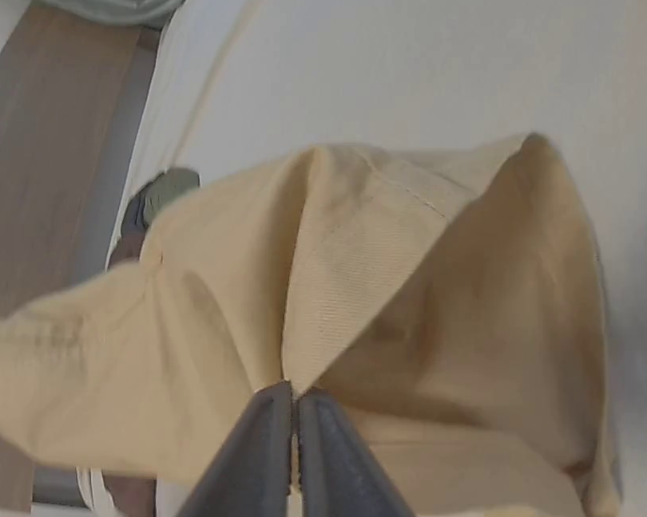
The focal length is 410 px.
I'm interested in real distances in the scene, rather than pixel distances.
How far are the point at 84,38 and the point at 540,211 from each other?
4.538ft

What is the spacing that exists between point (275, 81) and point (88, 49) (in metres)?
1.04

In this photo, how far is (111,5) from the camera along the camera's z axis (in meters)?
1.01

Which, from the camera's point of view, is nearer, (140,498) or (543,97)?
(543,97)

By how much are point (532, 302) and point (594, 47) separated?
11.3 cm

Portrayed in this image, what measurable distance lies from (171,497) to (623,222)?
1.570 feet

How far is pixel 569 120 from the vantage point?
0.16m

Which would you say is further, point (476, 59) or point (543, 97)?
point (476, 59)

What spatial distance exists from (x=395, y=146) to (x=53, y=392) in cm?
26.5

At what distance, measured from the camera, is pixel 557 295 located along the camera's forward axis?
151 mm

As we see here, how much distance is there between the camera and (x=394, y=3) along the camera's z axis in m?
0.26

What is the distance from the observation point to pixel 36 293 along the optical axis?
86.6 centimetres

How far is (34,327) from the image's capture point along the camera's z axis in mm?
252

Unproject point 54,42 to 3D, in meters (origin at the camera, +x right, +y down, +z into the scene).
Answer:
(-0.821, -0.627, 0.990)

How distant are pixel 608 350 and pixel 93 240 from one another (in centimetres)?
108.8

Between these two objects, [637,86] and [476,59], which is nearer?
[637,86]

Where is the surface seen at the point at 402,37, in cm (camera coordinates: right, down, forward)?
(5.6, -14.7, 25.2)

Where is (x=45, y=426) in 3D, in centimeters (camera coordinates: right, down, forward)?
(-17.3, 11.5, 22.9)

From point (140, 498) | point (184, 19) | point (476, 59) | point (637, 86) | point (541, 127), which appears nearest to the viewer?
point (637, 86)

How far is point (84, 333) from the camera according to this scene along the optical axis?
0.815 ft

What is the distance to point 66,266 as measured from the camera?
92.3cm

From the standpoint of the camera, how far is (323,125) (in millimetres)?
313

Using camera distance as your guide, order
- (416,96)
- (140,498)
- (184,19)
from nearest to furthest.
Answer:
(416,96) → (140,498) → (184,19)
